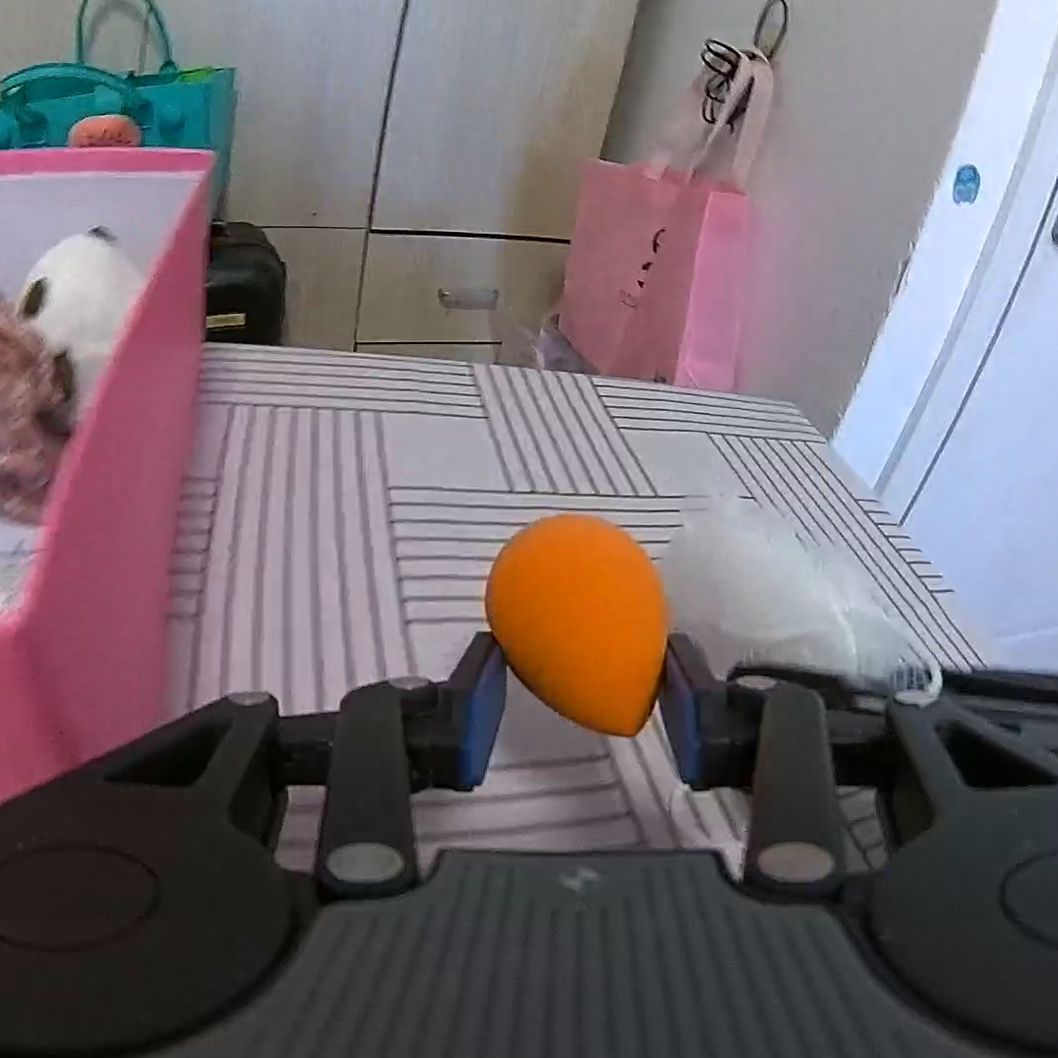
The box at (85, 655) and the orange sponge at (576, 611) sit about 9 centimetres from each other.
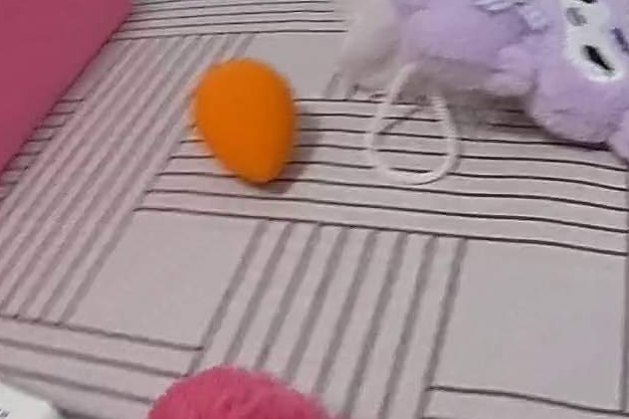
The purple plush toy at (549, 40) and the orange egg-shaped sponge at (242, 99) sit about 11 centimetres from each other.
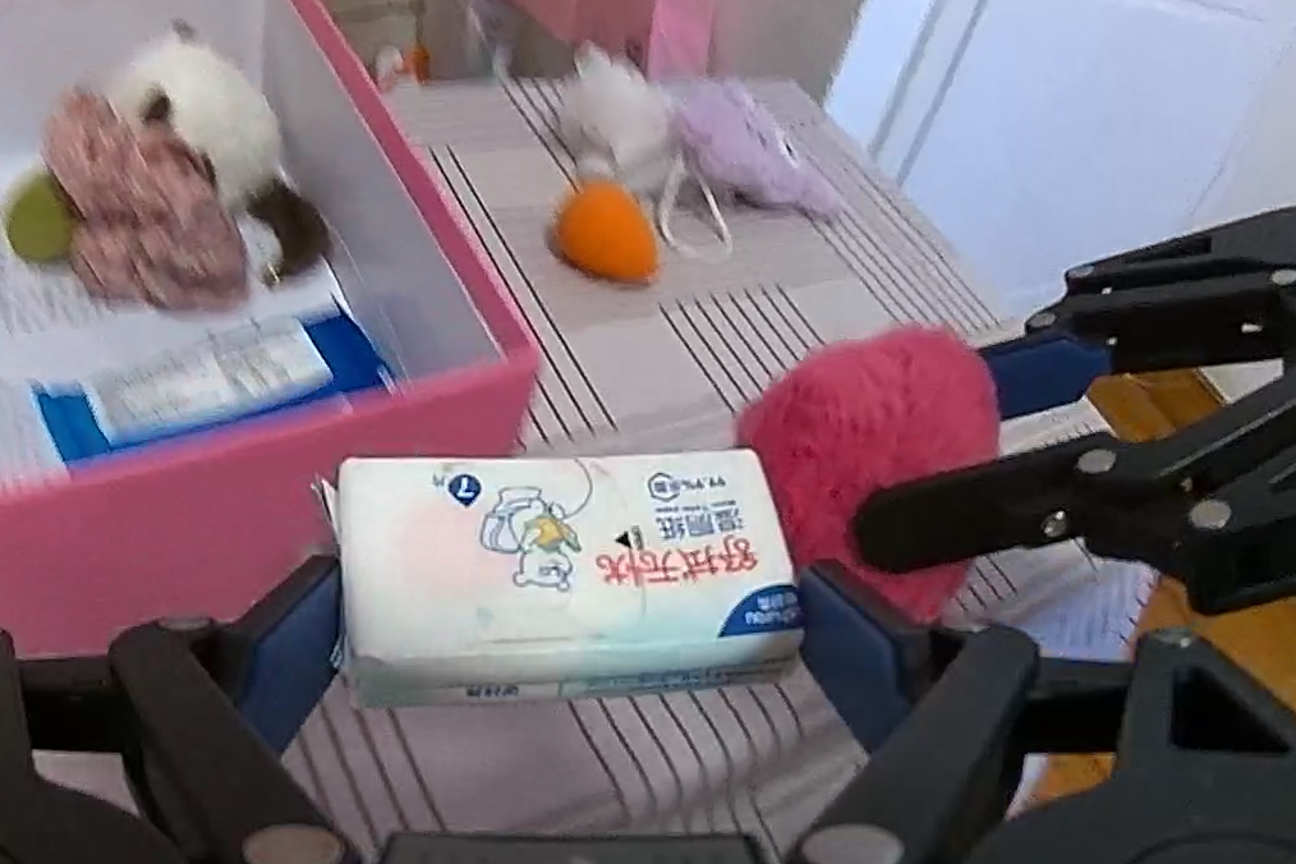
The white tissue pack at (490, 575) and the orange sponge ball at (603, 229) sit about 30 centimetres from each other.
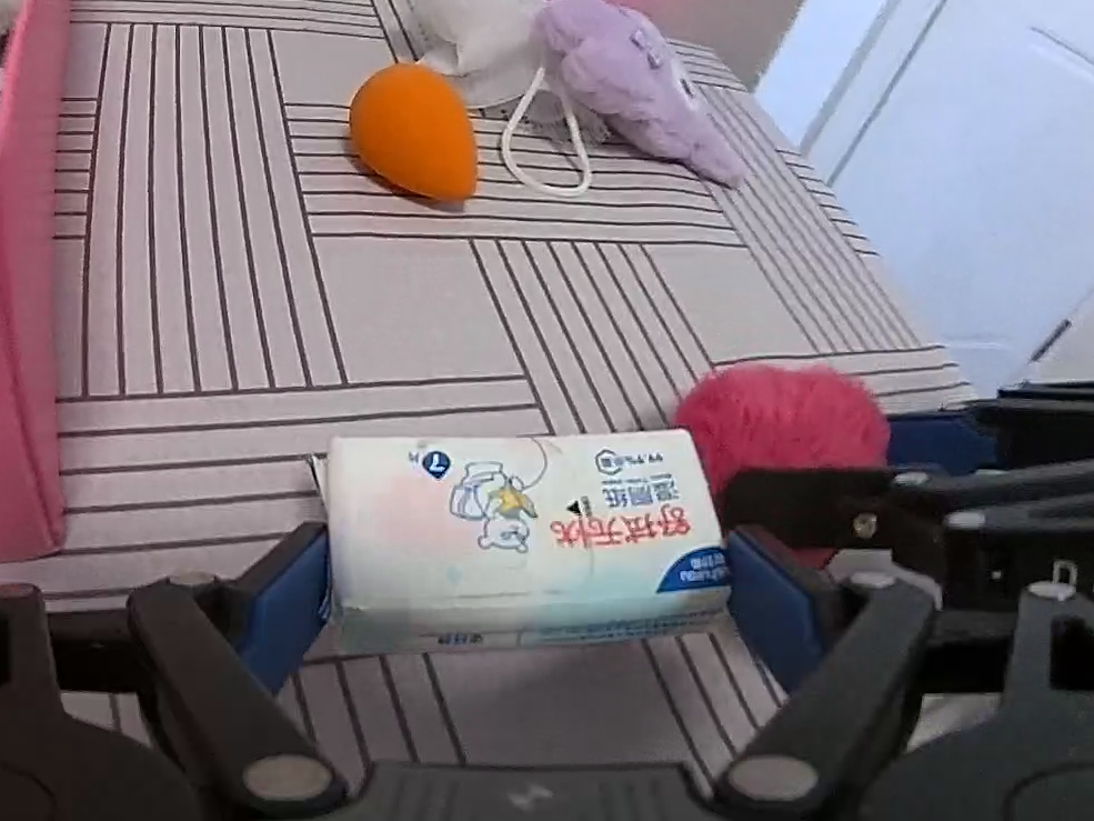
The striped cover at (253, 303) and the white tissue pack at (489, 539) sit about 12 centimetres from each other.
